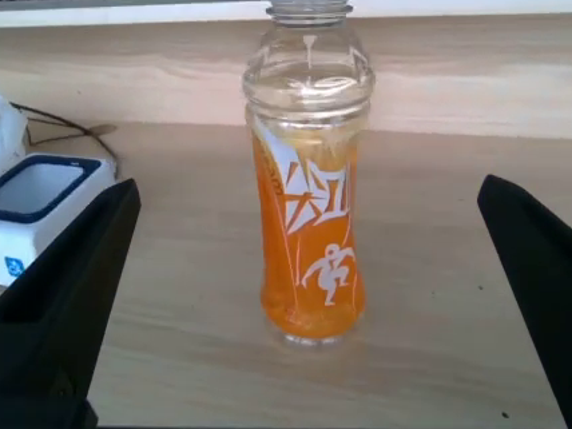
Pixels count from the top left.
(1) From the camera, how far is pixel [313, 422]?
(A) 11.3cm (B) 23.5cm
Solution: (B)
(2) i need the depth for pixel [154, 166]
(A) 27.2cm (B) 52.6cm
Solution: (B)
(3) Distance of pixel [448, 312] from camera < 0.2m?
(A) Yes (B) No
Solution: (B)
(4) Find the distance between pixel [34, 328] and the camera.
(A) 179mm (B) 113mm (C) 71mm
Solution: (C)
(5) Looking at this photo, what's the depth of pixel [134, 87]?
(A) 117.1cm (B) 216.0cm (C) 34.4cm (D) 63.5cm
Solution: (D)
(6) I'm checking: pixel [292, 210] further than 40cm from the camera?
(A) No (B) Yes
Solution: (A)
